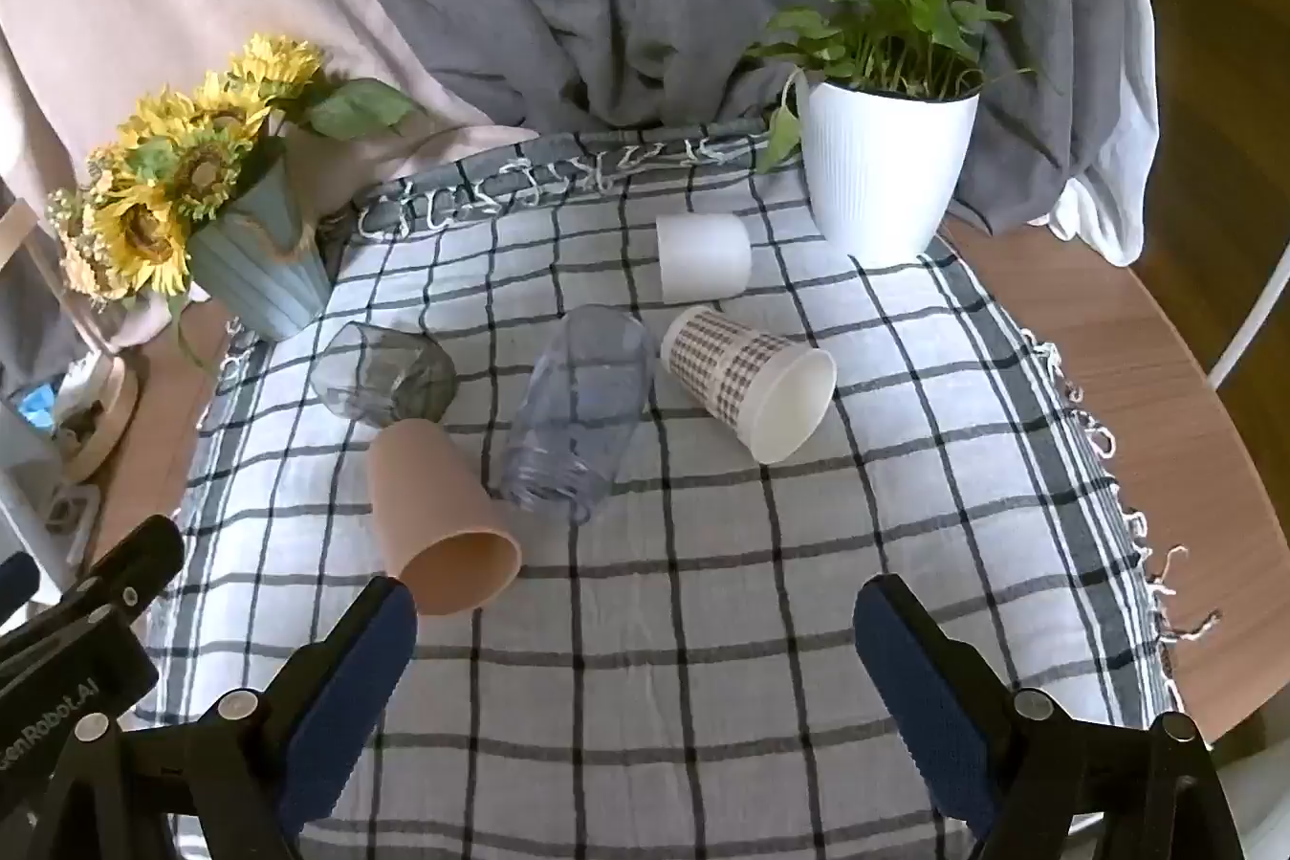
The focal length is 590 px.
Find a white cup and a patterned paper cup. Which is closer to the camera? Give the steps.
White cup: pixel (702, 251), depth: about 39.8 cm
Patterned paper cup: pixel (766, 385), depth: about 30.7 cm
Depths: 30.7 < 39.8
Answer: patterned paper cup
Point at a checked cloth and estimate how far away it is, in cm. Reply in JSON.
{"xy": [660, 738], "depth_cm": 26.8}
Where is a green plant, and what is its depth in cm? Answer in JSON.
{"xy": [893, 34], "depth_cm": 32.1}
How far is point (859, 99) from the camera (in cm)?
32.3
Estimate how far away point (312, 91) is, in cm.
41.8
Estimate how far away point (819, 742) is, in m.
0.253
